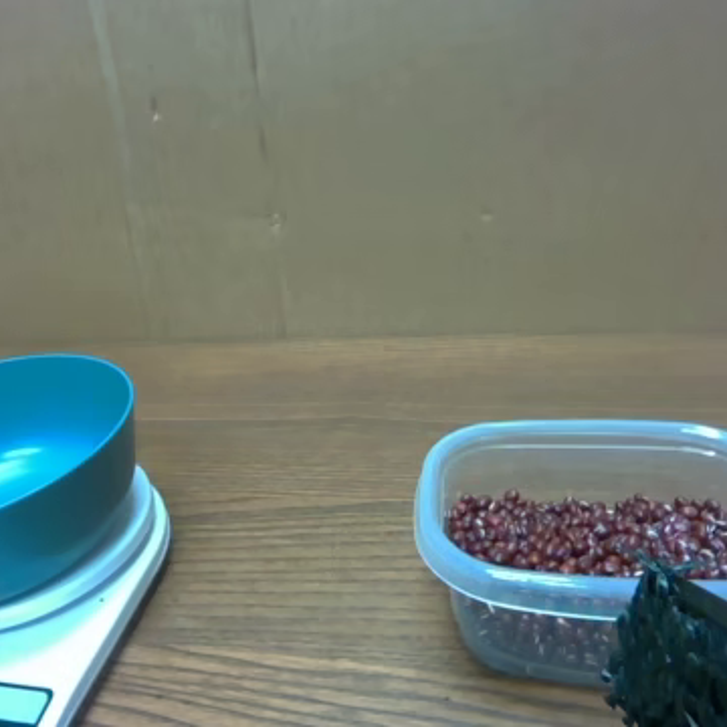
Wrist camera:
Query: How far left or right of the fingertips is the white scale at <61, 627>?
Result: Left by 12.1 centimeters.
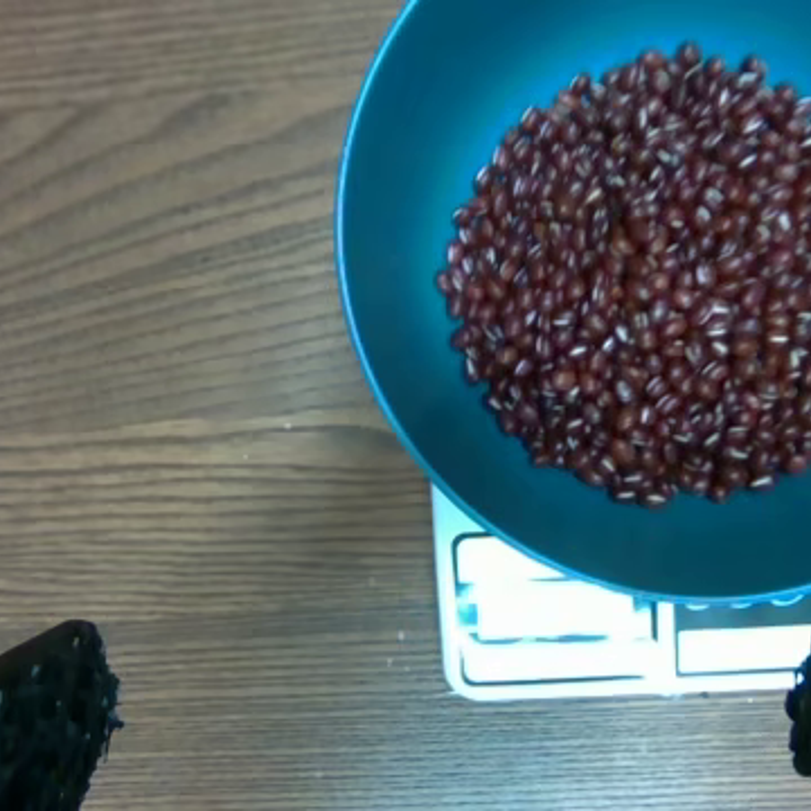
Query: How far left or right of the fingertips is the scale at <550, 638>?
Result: Right by 2.8 centimeters.
